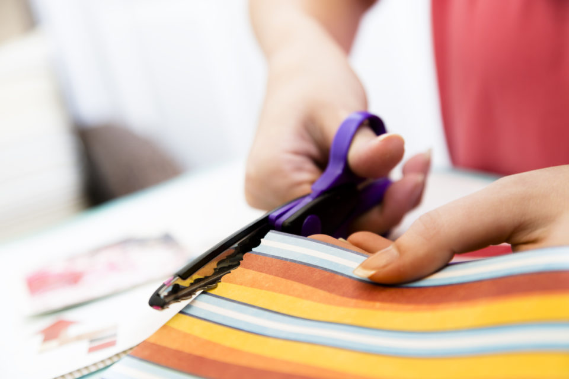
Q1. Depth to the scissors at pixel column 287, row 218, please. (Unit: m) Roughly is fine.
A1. 0.35 metres

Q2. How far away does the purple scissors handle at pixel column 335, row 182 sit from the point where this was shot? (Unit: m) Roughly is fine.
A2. 0.41 metres

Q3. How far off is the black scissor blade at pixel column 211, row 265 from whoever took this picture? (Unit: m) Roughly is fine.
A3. 0.32 metres

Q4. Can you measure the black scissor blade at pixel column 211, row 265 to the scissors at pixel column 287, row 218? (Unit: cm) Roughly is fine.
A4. 5 centimetres

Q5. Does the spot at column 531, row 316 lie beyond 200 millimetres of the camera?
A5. yes

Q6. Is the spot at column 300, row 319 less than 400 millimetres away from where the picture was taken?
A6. yes

